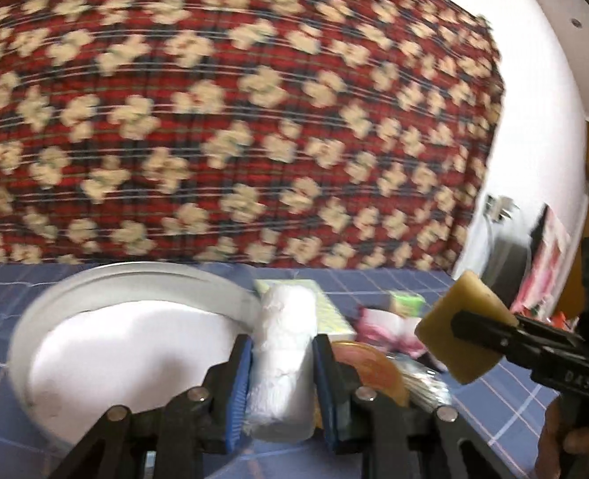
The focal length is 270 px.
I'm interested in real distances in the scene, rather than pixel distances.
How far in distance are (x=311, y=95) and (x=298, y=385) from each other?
45.9 cm

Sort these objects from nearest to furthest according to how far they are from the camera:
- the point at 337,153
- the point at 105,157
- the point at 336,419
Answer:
the point at 336,419, the point at 105,157, the point at 337,153

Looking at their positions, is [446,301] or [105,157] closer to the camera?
[446,301]

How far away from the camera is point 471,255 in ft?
2.820

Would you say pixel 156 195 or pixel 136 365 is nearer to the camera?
pixel 136 365

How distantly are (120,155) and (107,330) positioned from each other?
258 mm

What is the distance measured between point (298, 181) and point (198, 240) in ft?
0.685

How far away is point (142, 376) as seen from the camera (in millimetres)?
211

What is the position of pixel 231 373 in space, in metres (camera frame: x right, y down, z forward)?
(-0.022, 0.046, 0.084)

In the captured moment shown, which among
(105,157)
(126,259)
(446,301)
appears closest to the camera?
(446,301)

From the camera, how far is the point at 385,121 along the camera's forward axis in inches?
20.65

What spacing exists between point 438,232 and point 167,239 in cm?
70.8

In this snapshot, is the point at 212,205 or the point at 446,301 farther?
the point at 212,205

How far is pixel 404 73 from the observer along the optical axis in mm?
493

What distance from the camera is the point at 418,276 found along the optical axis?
0.689 meters

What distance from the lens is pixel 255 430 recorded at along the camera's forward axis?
8.6 centimetres

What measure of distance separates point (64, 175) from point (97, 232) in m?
0.118

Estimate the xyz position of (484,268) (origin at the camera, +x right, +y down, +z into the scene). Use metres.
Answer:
(0.788, 0.090, 0.920)

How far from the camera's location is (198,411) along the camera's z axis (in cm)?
6.3

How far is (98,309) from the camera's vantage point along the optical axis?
279 millimetres

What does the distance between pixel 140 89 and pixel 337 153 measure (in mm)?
368

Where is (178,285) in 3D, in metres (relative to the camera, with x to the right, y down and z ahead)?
(-0.155, 0.058, 0.334)

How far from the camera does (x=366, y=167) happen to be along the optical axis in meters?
0.550
